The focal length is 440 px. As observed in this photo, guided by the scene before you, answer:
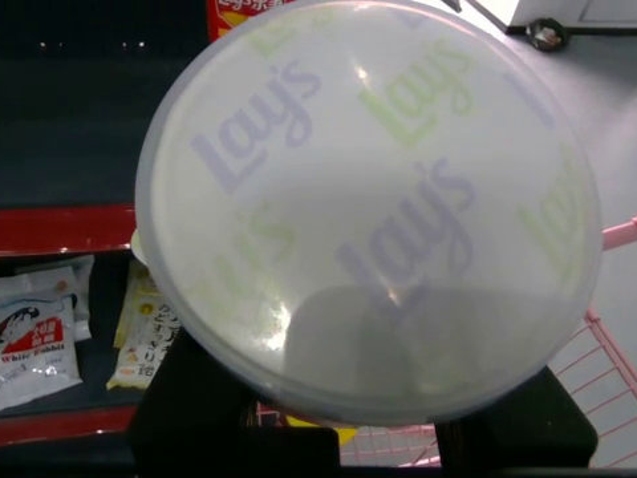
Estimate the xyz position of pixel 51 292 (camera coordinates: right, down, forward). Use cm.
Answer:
(-43.2, 8.7, 68.2)

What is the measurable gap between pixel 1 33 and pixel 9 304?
1.315ft

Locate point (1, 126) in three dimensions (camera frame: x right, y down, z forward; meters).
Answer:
(-0.304, -0.108, 0.404)

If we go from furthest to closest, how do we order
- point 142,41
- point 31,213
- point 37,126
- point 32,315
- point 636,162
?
1. point 636,162
2. point 32,315
3. point 142,41
4. point 37,126
5. point 31,213

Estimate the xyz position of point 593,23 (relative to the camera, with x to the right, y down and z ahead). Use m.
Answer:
(2.081, -1.637, 3.400)

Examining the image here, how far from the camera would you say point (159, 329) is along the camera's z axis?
0.67m

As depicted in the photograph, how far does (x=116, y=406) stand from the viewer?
62.3cm

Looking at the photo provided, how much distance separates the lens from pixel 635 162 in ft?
7.09

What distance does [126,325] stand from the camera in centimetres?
68.0

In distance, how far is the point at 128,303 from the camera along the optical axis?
2.312 ft

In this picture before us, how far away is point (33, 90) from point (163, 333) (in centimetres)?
38.3

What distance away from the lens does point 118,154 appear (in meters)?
0.38

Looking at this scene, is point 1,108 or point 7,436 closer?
point 1,108

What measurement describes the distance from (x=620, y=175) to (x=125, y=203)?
2349 mm

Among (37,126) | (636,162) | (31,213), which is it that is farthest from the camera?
(636,162)

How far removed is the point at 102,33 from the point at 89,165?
0.24 meters

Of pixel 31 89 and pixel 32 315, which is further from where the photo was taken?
pixel 32 315

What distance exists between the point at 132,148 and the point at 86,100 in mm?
112

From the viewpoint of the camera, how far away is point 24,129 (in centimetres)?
40.1

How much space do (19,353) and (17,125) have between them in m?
0.39

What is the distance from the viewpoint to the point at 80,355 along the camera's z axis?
661 millimetres

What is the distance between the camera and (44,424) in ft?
2.02

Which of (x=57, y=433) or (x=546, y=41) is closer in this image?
(x=57, y=433)
